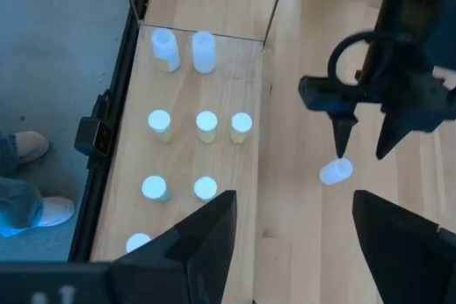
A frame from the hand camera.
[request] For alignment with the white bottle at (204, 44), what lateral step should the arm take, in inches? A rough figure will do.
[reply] Left by 4 inches
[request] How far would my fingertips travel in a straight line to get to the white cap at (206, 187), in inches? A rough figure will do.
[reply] 9 inches
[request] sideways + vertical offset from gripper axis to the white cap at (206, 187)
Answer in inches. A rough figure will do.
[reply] Left by 3 inches; down by 4 inches
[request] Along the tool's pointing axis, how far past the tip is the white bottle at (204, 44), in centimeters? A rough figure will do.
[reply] 32 centimeters
